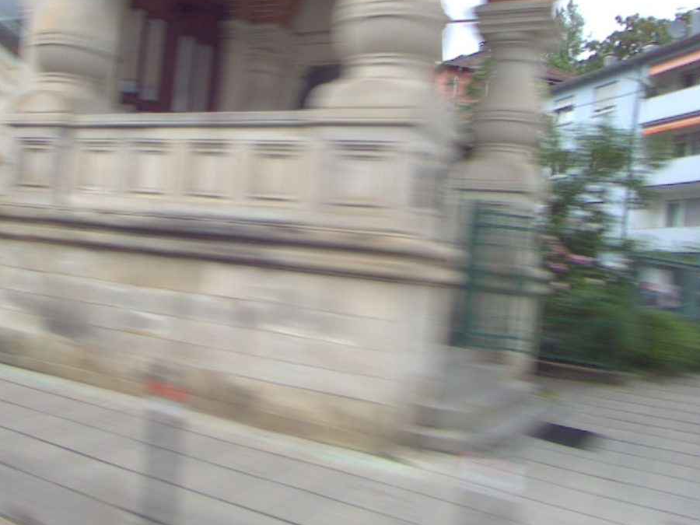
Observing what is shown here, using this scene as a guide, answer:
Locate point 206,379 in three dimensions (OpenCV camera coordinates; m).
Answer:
(-1.22, 0.96, 6.39)

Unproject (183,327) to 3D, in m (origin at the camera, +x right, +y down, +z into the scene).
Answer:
(-1.44, 0.54, 6.49)

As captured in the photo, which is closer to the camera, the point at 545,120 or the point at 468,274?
the point at 468,274

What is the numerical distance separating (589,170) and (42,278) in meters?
9.74

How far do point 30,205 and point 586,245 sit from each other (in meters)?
9.61

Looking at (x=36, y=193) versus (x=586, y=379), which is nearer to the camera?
(x=36, y=193)

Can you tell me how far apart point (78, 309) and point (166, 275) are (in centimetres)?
110

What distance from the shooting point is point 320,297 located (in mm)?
5989

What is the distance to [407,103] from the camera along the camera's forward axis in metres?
5.79

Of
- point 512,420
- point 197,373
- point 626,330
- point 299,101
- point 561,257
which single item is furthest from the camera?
point 561,257

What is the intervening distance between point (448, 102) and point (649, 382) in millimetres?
5927

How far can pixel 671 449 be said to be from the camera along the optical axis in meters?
7.31

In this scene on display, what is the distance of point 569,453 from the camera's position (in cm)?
671

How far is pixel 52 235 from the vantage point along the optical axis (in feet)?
23.3

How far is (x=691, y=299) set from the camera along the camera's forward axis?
11.4m

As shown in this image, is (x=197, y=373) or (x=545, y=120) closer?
(x=197, y=373)

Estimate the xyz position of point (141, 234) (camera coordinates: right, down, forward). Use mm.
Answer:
(-1874, -241, 6723)

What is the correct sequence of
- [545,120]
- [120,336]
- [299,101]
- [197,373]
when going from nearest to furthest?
[197,373]
[120,336]
[545,120]
[299,101]

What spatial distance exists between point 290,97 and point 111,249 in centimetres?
504

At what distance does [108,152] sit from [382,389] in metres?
3.51

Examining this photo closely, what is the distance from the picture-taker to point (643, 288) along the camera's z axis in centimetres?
1074

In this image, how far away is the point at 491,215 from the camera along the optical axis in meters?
8.64

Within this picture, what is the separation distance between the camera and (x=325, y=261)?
588 cm
